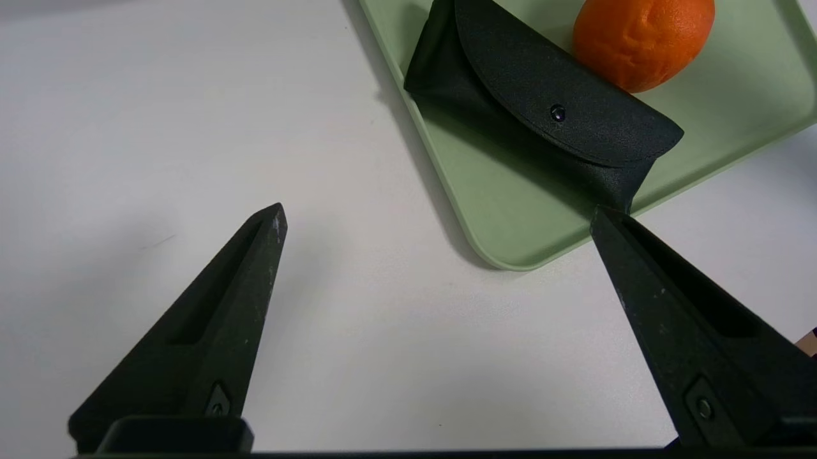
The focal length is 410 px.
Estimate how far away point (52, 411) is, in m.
0.180
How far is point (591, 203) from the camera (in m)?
0.272
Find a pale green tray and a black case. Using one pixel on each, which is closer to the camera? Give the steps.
Pale green tray: pixel (738, 97), depth ≈ 32.9 cm
Black case: pixel (492, 72), depth ≈ 22.2 cm
Comparison: 22.2 < 32.9
Closer to the camera: black case
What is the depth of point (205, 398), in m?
0.068
